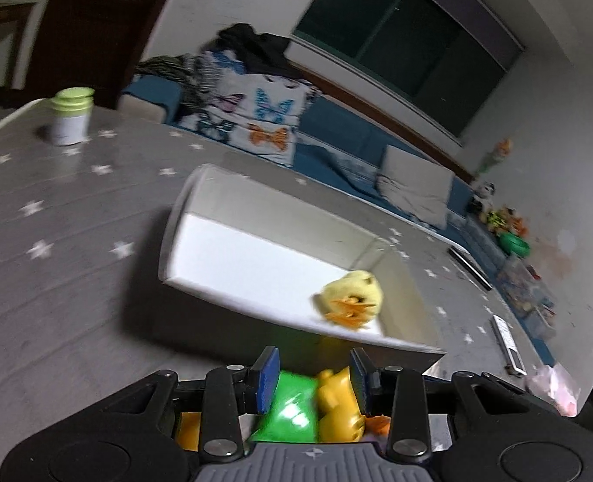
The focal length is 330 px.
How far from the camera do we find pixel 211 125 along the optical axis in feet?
4.81

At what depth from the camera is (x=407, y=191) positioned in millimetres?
2096

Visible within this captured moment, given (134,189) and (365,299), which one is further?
(134,189)

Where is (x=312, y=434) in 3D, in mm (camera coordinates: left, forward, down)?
(-10, 211, 144)

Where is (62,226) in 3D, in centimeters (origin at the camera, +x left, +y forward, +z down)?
(24.2, 27.1, -2.2)

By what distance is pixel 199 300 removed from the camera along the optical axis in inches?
8.12

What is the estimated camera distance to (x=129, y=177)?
390 millimetres

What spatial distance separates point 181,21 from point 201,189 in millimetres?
1811

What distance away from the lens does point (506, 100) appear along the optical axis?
2472 millimetres

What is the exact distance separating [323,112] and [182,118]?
34.18 inches

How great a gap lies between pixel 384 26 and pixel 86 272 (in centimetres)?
288.6

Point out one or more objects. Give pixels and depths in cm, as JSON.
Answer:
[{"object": "tabletop", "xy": [52, 214], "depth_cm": 27.4}, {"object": "plush chick", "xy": [353, 295], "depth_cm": 34.1}, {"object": "white box", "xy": [270, 227], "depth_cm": 40.4}]

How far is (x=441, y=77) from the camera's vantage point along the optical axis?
8.414 feet

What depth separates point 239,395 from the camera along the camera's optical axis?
96 millimetres

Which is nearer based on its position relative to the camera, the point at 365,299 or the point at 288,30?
the point at 365,299

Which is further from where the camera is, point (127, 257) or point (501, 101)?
point (501, 101)

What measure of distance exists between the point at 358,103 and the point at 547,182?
5.285ft

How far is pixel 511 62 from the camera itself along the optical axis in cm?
243.5
